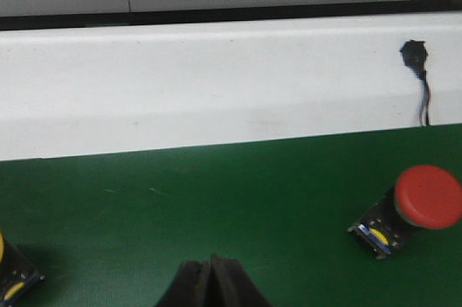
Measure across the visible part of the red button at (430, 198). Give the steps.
Real size ≈ 3.7 cm
Edge pixels: (430, 165), (430, 228)
Size in the image = 228 − 165 = 63 px
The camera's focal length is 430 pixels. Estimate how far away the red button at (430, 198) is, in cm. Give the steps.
Depth = focal length × real size ÷ size in the image = 430 × 3.7 ÷ 63 = 25.3 cm
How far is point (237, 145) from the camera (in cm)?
32.0
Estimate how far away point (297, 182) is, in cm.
31.3
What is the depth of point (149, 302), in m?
0.276
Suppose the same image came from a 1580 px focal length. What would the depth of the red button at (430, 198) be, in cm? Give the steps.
Depth = focal length × real size ÷ size in the image = 1580 × 3.7 ÷ 63 = 92.8 cm
